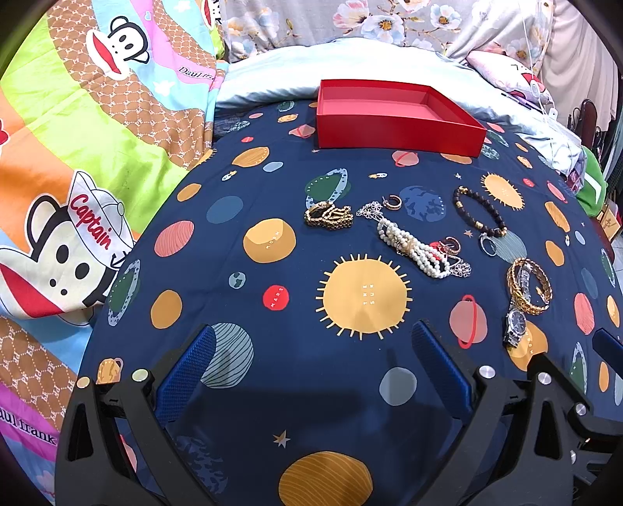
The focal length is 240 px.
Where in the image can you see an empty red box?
(393,113)

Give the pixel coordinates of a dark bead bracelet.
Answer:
(479,212)

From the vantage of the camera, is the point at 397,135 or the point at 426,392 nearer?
the point at 426,392

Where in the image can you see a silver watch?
[515, 327]

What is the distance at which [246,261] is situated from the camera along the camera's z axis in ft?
0.63

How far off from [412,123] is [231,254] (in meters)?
0.26

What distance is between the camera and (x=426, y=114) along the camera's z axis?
0.37 meters

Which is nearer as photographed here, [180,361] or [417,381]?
[180,361]

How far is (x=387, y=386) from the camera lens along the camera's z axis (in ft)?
0.41

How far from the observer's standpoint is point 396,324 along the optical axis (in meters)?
0.15

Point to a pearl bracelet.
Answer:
(413, 247)

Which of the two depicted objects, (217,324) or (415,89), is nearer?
(217,324)

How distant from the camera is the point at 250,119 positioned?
0.41 meters

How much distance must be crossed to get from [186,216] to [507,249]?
13.16 inches

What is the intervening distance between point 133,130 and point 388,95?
0.49 metres

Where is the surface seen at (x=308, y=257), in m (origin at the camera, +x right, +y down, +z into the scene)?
(-0.003, 0.003, 0.190)

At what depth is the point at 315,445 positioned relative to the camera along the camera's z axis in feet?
0.35

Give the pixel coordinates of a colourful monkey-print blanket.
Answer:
(78, 156)

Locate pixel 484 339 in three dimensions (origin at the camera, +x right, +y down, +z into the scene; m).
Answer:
(0.125, 0.063, 0.132)

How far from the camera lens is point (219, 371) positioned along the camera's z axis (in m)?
0.14

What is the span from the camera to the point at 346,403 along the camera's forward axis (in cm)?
12.1
